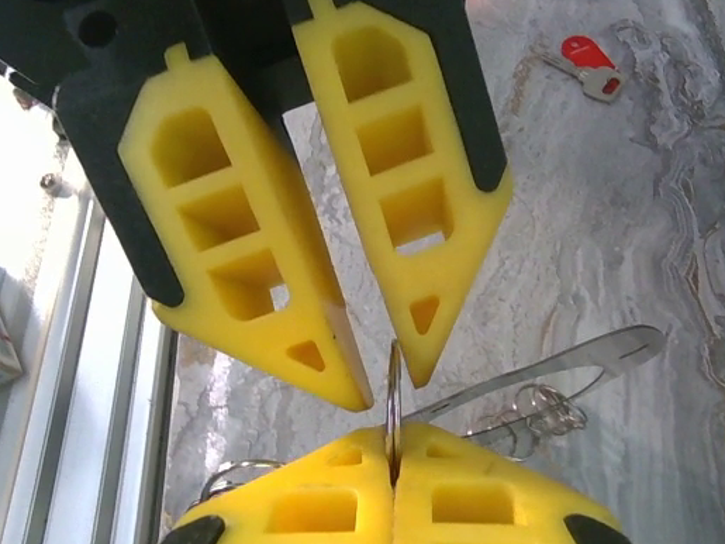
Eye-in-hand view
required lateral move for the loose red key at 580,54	right
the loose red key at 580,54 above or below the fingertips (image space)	above
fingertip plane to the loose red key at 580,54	29.2 cm
